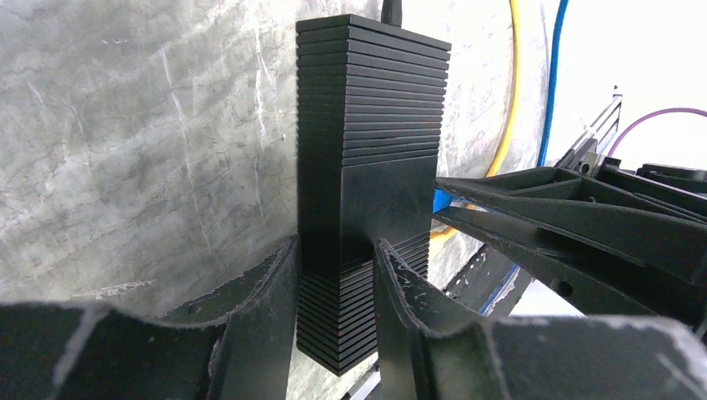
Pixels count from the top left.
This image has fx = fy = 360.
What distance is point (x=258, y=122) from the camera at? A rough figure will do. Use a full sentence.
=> The distance between the lens and point (x=258, y=122) is 0.13 metres.
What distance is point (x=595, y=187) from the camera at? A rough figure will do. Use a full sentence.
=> The distance between the lens and point (x=595, y=187) is 0.19 metres.
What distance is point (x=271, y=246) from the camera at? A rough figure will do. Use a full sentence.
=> The distance between the lens and point (x=271, y=246) is 0.15 metres.
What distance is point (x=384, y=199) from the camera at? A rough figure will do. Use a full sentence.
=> The distance between the lens and point (x=384, y=199) is 0.15 metres.
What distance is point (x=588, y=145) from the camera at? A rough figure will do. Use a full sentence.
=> The distance between the lens and point (x=588, y=145) is 0.49 metres.
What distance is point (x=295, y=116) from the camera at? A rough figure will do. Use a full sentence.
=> The distance between the lens and point (x=295, y=116) is 0.14 metres.
